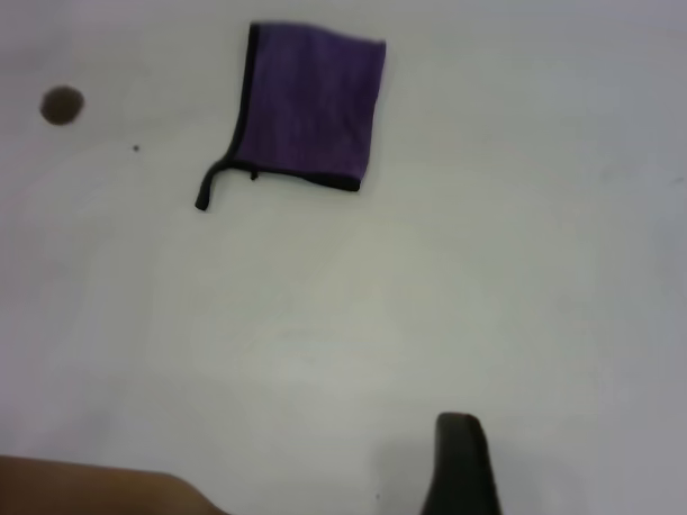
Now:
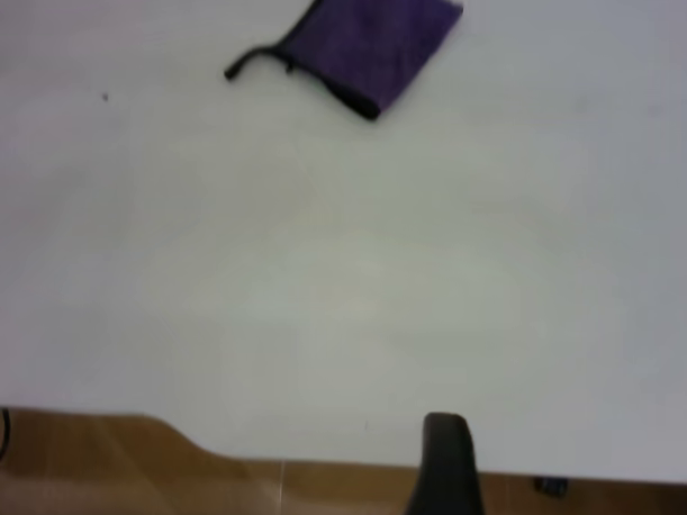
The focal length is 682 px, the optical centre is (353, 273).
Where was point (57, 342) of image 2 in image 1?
[86, 398]
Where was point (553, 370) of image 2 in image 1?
[561, 447]
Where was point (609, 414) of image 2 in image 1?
[612, 494]
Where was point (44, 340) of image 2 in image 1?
[74, 395]
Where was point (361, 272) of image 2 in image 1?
[378, 339]
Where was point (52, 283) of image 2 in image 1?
[82, 339]
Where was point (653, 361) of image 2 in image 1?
[659, 443]
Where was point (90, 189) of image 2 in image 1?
[119, 244]
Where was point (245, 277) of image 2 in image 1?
[266, 339]
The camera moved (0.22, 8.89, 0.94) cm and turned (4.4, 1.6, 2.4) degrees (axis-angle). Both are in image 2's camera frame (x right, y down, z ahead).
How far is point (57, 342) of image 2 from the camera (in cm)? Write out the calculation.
In image 1: (86, 398)
Lens distortion: small
With the camera's turn undone = (86, 398) rotated by (-4.4, -1.6, -2.4) degrees = (65, 467)
Shift in y = 467 - 342 = 125 px
Pixels from centre = 467 - 273 = 194 px
Depth = (focal length * move down - pixels from centre * move ahead) / shift = (682 * 8.89 - 194 * 0.94) / 125 = (6062.98 - 182.36) / 125 = 5880.62 / 125 = 47.0 cm
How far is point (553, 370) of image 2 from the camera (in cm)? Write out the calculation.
In image 1: (561, 447)
Lens distortion: small
With the camera's turn undone = (561, 447) rotated by (-4.4, -1.6, -2.4) degrees = (553, 494)
Shift in y = 494 - 370 = 124 px
Pixels from centre = 494 - 273 = 221 px
Depth = (focal length * move down - pixels from centre * move ahead) / shift = (682 * 8.89 - 221 * 0.94) / 124 = (6062.98 - 207.74) / 124 = 5855.24 / 124 = 47.2 cm
